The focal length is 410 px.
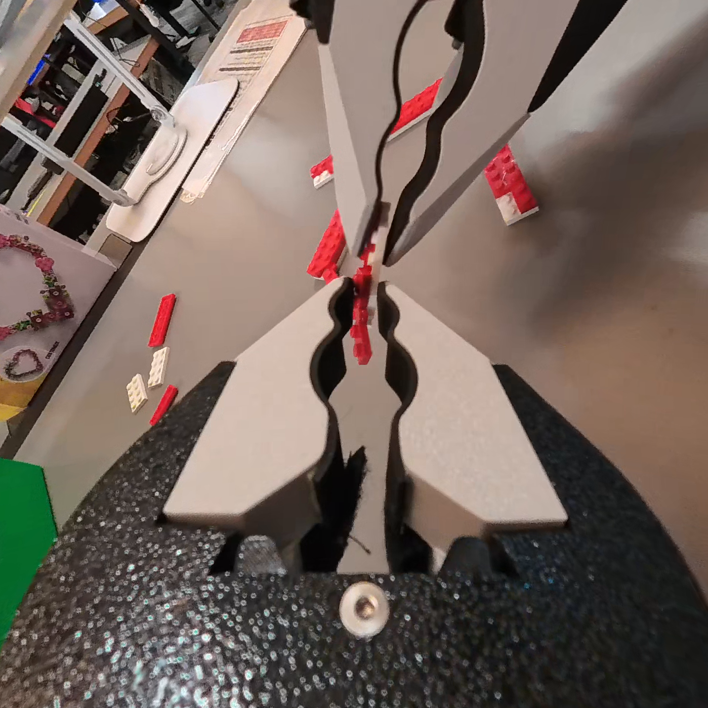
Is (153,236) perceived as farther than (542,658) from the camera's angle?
Yes

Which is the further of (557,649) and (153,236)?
(153,236)

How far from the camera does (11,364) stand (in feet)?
1.476

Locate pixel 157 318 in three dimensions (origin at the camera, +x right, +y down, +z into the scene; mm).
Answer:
(-174, -34, 364)

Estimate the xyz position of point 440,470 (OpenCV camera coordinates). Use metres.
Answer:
(0.015, 0.020, 0.073)

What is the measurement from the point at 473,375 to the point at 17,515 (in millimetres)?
392

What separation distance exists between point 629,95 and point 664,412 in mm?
151

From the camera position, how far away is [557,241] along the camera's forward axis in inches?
7.12

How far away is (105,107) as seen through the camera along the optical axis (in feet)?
4.477

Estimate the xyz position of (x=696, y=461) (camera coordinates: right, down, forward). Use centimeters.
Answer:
(11.1, 3.4, 13.2)

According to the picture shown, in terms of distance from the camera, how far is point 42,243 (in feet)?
1.372

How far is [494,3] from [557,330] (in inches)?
4.64

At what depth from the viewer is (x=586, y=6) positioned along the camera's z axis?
0.329 feet

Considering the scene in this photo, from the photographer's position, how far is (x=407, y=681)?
4.7cm

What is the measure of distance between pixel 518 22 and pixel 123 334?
411mm

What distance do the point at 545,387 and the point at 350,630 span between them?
0.140 m

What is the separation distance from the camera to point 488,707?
0.147 feet

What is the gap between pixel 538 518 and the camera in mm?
65

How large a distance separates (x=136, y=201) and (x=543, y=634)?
571mm

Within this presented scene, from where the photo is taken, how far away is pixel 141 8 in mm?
1298
